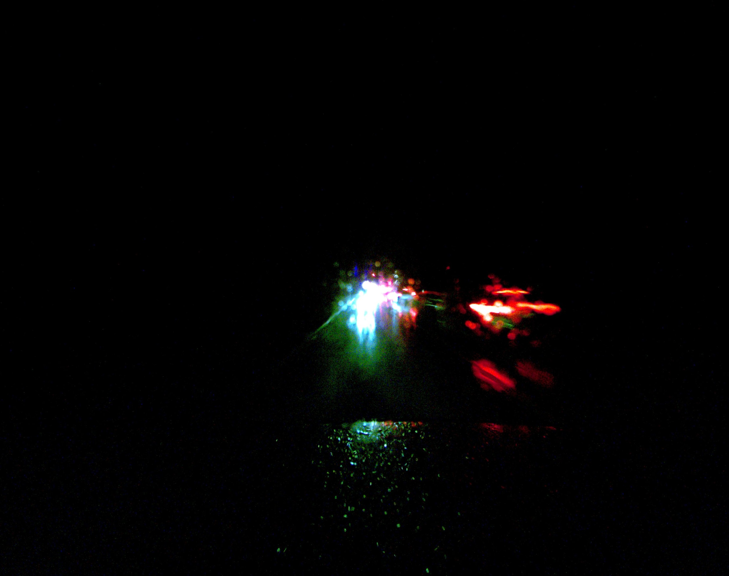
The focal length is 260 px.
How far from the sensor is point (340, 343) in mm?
7861

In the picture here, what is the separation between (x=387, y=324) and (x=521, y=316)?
570 centimetres

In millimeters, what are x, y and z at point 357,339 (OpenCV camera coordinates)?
(-253, 1510, 7944)

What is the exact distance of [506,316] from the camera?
19.9 ft

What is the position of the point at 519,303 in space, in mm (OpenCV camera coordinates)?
(3613, 287, 6014)

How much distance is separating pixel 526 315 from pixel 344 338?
5151 millimetres

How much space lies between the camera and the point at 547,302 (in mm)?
5770

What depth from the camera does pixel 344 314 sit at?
52.8ft

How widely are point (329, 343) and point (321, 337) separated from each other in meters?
1.36

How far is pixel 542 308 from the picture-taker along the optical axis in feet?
19.0

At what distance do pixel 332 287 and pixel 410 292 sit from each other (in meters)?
17.9

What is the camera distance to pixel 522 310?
589 centimetres

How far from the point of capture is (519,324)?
5878 millimetres

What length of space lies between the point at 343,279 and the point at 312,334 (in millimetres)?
47074

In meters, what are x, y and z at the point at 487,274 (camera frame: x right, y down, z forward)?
(25.76, -3.36, 54.11)

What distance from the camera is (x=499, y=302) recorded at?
19.8ft

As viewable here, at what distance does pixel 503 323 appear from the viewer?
5.86 metres
